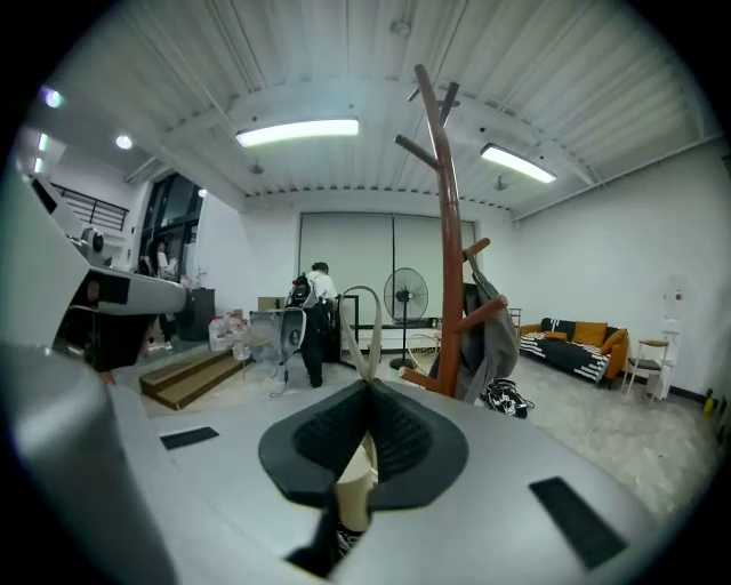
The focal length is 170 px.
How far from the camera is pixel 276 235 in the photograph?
3.419 meters

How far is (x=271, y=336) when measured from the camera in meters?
2.712

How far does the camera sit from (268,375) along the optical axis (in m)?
2.357

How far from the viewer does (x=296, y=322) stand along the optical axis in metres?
1.871

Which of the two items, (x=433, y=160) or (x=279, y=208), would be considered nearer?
(x=433, y=160)

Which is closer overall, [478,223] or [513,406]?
[513,406]

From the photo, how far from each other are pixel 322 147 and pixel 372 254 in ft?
7.387

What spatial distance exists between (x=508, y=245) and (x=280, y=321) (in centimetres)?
542.0

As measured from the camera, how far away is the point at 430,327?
12.746 ft

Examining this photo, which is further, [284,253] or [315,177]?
[284,253]

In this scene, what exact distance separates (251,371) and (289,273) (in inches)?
80.80

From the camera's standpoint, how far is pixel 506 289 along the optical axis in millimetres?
3628

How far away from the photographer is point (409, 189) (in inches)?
129.11

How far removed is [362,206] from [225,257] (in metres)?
3.321

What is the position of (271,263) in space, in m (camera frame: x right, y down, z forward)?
(-2.094, -0.712, 3.437)

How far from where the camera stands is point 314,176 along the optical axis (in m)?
2.811

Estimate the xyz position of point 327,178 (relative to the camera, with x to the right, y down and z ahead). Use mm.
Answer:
(-787, -2262, 2923)
